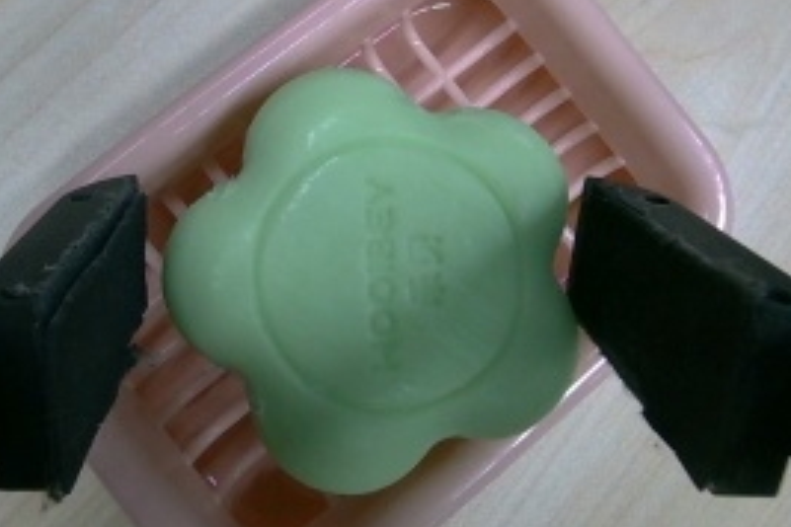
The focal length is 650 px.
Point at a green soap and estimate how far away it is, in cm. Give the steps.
Pixel: (359, 288)
Opposite edges: (190, 342), (564, 193)
Size in pixels = √((564 − 190)² + (342 − 193)²) = 403 px
Real size ≈ 5.8 cm
Distance = focal length × real size / size in pixels = 650 × 5.8 / 403 = 9.4 cm
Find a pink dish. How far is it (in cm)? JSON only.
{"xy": [466, 16], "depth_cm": 13.7}
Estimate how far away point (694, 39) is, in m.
0.16
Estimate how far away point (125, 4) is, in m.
0.15
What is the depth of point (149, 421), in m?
0.12
